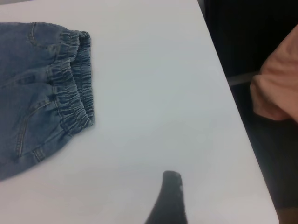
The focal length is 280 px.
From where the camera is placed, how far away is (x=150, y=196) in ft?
1.389

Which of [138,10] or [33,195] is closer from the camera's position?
[33,195]

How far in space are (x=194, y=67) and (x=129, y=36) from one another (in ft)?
0.525

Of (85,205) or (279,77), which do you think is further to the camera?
(279,77)

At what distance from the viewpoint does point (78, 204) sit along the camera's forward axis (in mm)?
423

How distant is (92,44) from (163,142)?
0.275 metres

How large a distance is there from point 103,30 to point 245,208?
1.471 ft

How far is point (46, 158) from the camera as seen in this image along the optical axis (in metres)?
0.463

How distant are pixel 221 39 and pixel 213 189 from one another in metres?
0.512

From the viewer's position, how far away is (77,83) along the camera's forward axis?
21.14 inches

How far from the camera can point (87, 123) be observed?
488mm

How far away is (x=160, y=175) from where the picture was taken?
43.9cm

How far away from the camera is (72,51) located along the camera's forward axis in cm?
57.9

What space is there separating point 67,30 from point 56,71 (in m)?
0.112

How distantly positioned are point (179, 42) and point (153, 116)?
0.187m

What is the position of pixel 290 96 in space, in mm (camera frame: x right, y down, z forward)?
(352, -43, 701)

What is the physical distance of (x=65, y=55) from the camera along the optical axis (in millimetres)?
574

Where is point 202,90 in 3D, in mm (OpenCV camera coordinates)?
(103, -45, 522)

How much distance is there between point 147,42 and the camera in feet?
1.955

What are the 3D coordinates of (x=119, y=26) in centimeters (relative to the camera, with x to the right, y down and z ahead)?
(-5.9, -19.4, 62.8)
